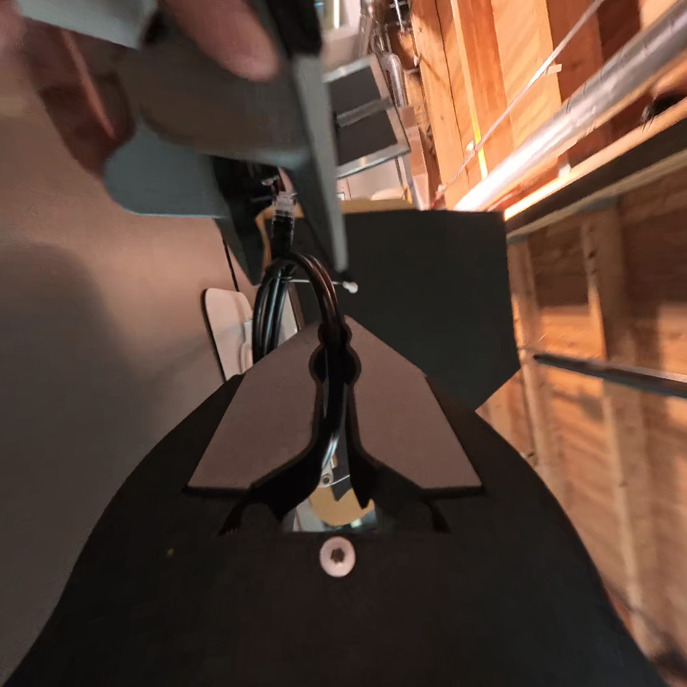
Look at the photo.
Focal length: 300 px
which is nearer, the spot at pixel (623, 232) or the spot at pixel (481, 492) The spot at pixel (481, 492).
which is nearer, the spot at pixel (311, 108) or the spot at pixel (37, 313) The spot at pixel (311, 108).
which is nearer, the spot at pixel (562, 421) or the spot at pixel (201, 107) The spot at pixel (201, 107).
